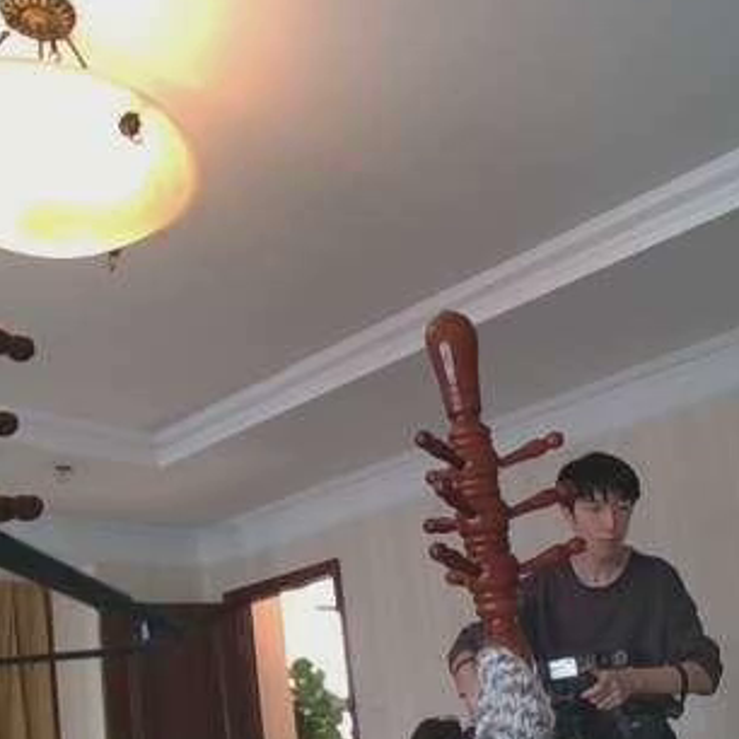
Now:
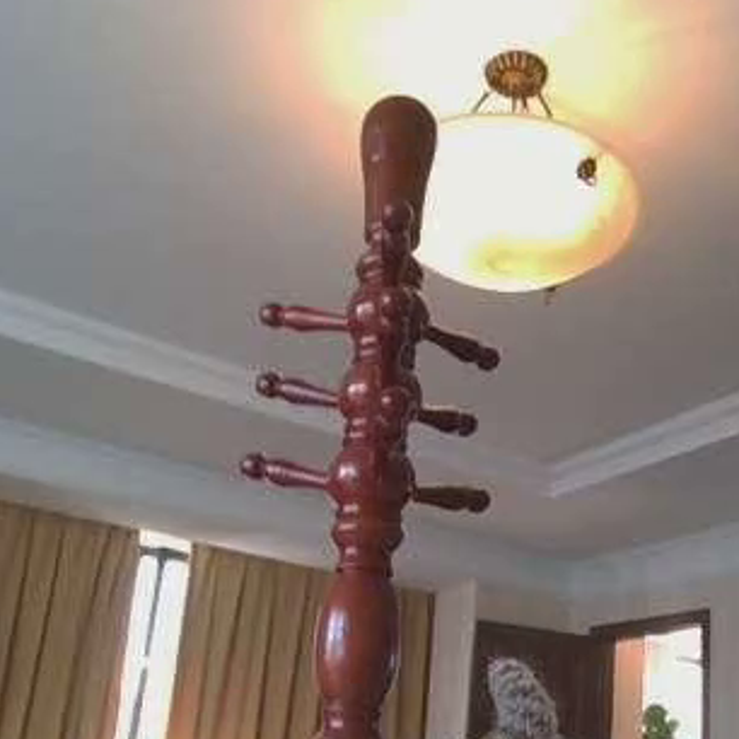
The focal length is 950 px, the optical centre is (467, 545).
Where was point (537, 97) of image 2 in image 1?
[66, 41]
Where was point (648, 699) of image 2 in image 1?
[291, 654]
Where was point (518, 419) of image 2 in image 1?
[107, 391]
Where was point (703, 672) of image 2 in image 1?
[341, 620]
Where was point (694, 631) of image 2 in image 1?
[326, 582]
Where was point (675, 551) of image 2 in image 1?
[297, 506]
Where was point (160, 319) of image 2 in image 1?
out of view
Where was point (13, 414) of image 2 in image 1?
out of view
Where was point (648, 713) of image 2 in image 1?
[294, 668]
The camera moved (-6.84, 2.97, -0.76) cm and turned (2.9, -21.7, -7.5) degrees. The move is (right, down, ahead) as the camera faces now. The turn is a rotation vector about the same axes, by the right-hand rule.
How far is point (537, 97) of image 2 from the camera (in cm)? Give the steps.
In image 1: (66, 41)
Lens distortion: too large to triangulate
Depth by eye ~ 216.7 cm
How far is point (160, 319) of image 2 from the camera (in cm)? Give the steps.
In image 1: out of view, so can't triangulate
Depth by eye ~ 341.6 cm
